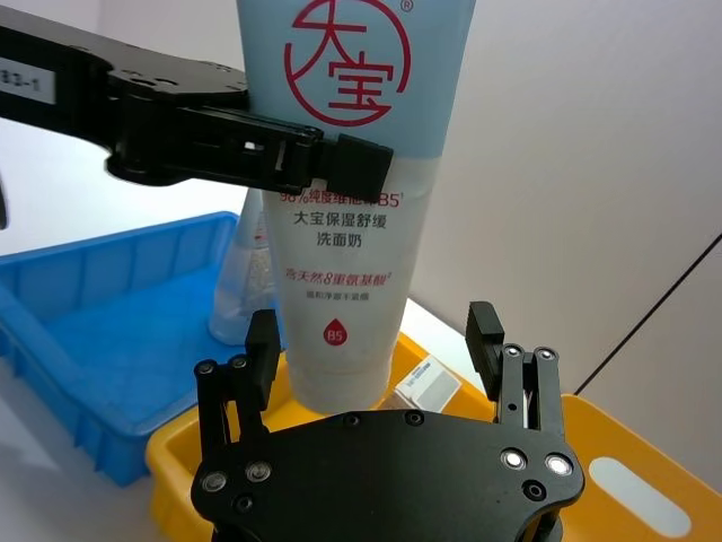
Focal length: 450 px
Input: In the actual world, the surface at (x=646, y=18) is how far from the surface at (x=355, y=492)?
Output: 506 mm.
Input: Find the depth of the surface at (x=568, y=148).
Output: 478 mm.
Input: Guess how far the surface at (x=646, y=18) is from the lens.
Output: 416 mm.
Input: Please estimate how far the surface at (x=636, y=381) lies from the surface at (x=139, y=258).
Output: 552 mm.
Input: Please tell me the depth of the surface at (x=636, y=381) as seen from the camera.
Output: 513 mm.
